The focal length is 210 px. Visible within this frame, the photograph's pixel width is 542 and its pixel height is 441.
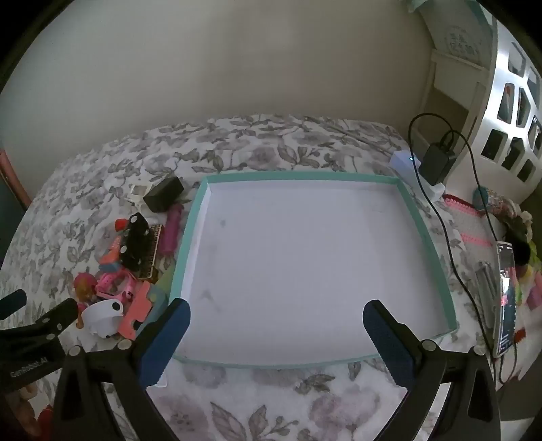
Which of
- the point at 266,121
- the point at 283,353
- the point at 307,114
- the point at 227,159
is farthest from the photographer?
the point at 307,114

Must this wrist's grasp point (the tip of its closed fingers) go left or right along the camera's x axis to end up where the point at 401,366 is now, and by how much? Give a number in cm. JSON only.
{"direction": "right", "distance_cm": 4.7}

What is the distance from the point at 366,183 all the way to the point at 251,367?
28.2cm

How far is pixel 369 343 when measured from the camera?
0.568 feet

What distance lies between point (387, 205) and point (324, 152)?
0.484 ft

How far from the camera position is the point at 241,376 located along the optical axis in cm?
16.3

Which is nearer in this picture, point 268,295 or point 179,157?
point 268,295

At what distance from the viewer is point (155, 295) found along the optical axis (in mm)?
190

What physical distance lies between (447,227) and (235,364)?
1.177 ft

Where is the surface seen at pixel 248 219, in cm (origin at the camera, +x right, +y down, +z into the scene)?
(-3.3, -2.4, 26.2)

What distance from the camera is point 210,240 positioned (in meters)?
0.246

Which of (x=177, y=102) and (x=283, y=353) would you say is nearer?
(x=283, y=353)

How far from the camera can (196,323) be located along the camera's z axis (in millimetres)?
190

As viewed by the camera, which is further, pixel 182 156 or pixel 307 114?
pixel 307 114

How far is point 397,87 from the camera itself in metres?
0.382

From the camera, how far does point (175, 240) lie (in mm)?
245

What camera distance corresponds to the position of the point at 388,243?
0.782 feet

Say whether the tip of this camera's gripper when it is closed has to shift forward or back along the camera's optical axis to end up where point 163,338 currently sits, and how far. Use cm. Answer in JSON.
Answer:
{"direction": "back", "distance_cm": 5.9}

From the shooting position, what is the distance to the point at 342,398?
0.479 feet

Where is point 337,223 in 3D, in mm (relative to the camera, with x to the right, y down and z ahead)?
(80, -21, 257)

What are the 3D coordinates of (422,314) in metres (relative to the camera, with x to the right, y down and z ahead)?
(0.170, 0.087, 0.183)

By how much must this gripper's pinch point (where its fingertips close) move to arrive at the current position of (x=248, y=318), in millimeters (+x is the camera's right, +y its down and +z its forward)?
(-27, 41, 64)

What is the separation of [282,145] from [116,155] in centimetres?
45.3

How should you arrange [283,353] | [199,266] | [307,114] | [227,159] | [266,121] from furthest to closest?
[307,114] → [266,121] → [227,159] → [199,266] → [283,353]

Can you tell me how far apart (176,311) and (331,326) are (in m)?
0.153

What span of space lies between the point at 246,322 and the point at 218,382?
6.9 centimetres

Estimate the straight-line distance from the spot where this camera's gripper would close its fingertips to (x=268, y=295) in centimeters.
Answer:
8.0
